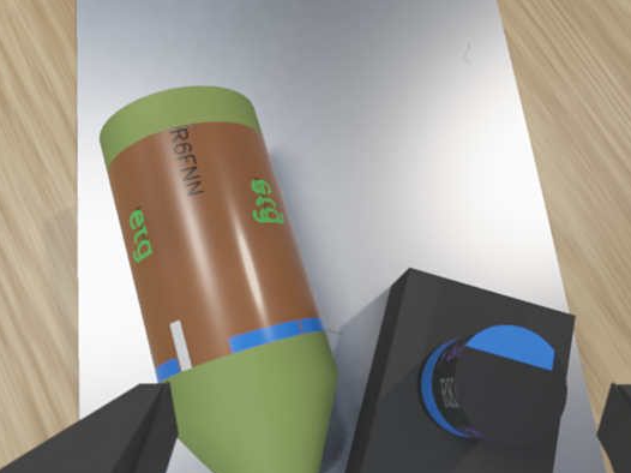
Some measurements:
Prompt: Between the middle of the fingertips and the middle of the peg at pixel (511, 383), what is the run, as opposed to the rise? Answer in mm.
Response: 47 millimetres.

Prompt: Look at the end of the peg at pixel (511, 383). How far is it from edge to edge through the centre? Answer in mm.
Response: 34 millimetres.

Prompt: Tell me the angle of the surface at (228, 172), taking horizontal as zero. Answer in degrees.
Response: 25°.

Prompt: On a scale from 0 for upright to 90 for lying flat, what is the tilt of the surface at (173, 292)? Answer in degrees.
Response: 60°.

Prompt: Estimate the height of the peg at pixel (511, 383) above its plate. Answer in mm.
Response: 46 millimetres.

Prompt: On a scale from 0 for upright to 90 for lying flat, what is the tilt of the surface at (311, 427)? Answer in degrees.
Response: 40°.

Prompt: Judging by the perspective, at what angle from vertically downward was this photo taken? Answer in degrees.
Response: 17°.

